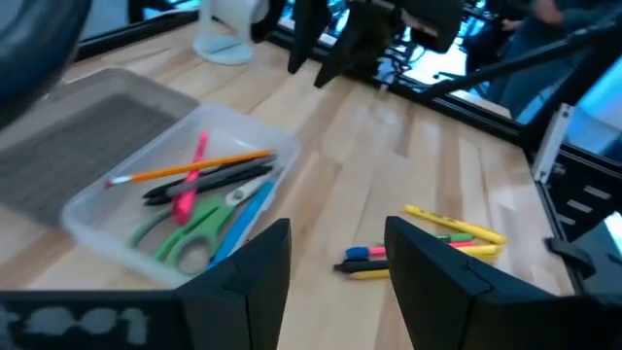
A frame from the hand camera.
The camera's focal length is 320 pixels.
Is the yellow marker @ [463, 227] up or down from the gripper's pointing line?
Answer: Down
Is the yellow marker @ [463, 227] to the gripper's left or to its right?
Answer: Right
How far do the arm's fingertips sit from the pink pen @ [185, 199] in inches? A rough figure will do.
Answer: About 9 in
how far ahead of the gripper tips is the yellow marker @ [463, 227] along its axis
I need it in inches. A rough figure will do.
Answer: About 10 in
